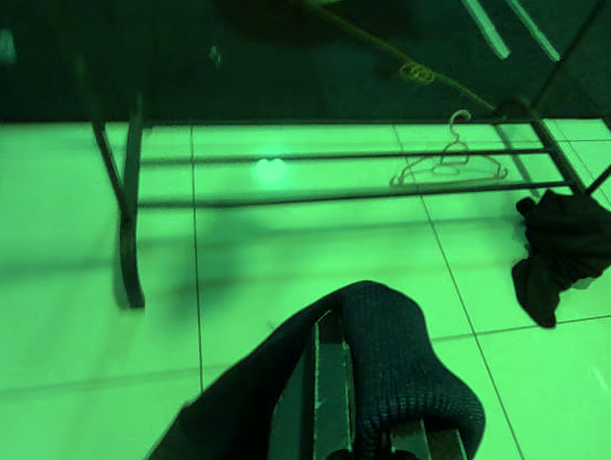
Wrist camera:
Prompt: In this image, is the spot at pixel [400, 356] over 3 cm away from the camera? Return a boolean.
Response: true

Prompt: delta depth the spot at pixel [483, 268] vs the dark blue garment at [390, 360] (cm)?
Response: 86.8

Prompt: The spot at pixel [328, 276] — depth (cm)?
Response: 88.0

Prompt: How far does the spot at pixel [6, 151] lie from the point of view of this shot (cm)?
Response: 95.1

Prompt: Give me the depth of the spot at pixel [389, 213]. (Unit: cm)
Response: 99.3

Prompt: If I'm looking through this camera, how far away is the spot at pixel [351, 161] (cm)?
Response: 107.3

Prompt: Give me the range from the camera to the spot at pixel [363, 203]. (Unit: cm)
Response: 99.8

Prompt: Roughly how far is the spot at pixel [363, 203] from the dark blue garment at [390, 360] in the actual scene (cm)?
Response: 93.0

